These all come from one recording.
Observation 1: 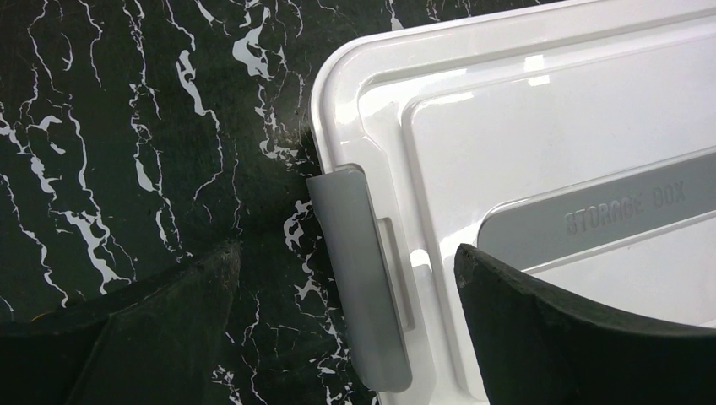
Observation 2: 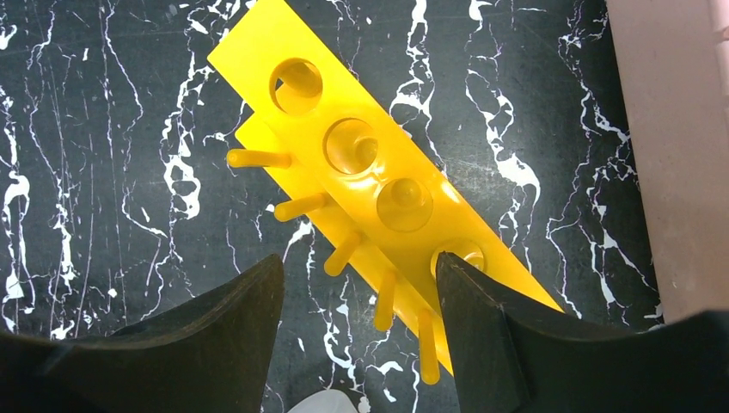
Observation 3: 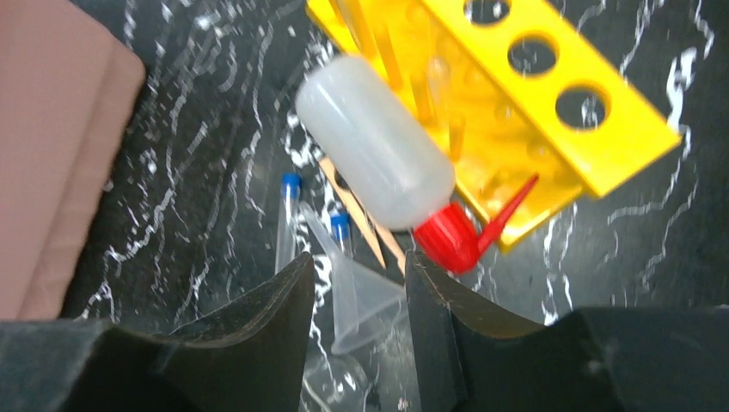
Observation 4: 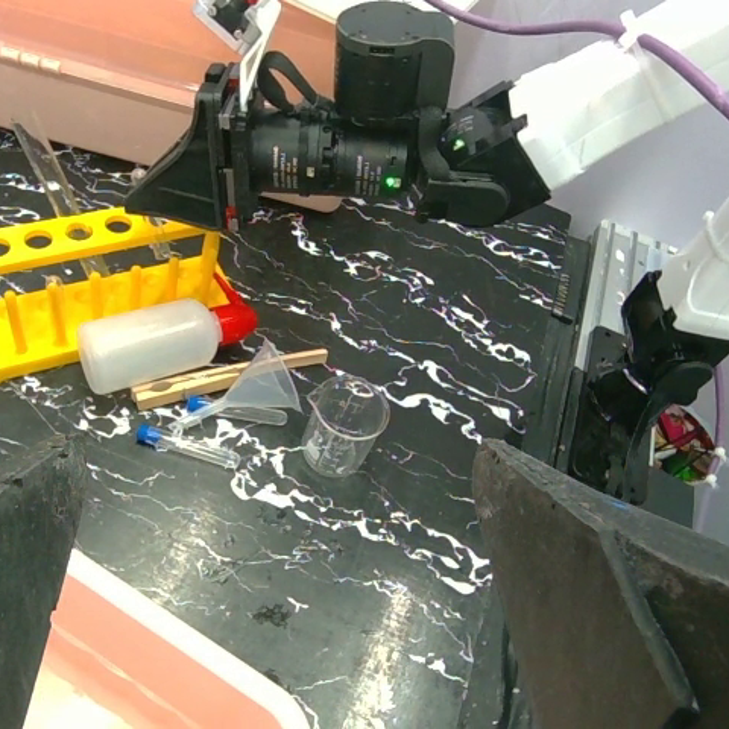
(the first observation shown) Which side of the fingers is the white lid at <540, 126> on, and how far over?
Roughly 9.5 centimetres right for the white lid at <540, 126>.

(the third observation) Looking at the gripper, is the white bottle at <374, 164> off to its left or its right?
I'm going with right.

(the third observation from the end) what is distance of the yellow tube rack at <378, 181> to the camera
It's about 14.4 centimetres away.

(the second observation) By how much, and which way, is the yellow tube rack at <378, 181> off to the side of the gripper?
That's 1.3 centimetres right.

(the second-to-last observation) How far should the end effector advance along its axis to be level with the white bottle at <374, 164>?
7.6 centimetres in the pointing direction.

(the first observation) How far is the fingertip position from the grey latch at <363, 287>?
Looks like 2.4 centimetres.

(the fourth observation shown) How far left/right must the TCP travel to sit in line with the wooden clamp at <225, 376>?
For the wooden clamp at <225, 376>: 5.0 centimetres left.

